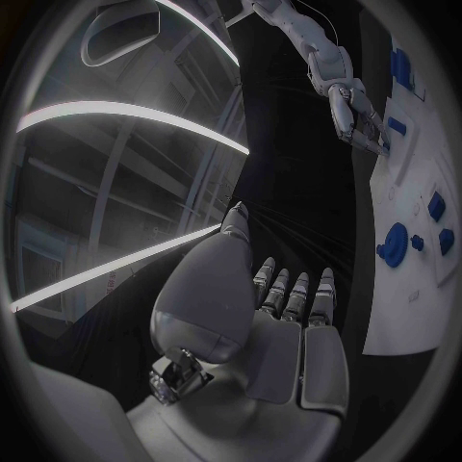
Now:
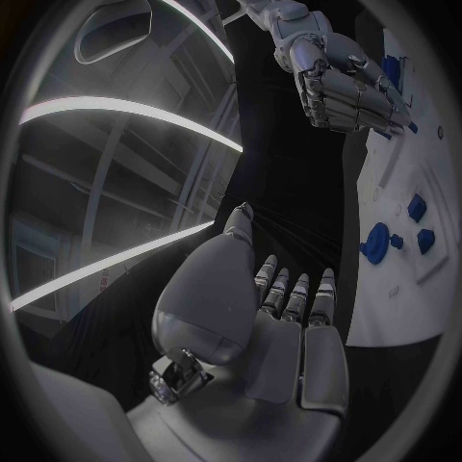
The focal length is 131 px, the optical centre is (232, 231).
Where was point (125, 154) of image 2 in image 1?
[132, 158]
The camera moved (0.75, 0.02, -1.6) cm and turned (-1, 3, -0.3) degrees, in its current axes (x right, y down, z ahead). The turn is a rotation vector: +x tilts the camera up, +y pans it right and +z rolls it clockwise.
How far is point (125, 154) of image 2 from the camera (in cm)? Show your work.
Same point in image 1: (132, 158)
Lens distortion: too large to triangulate
Estimated depth ≈ 164.6 cm
